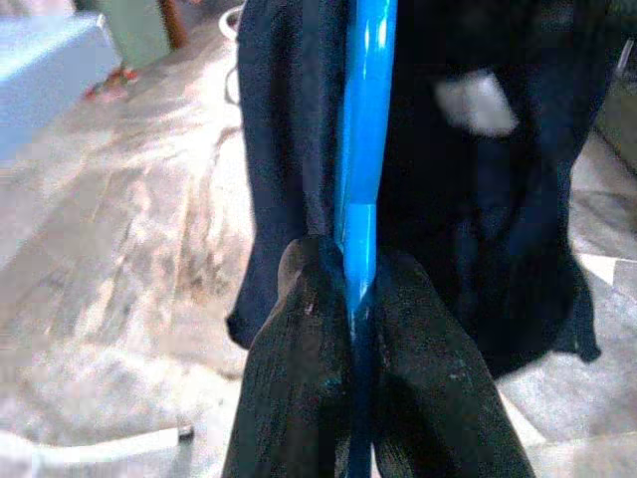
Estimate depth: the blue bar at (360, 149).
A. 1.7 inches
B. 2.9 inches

B

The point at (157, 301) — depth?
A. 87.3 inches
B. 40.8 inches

B

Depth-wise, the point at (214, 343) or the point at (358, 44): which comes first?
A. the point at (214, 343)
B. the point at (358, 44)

B

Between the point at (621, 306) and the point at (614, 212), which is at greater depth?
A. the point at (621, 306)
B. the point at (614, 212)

B

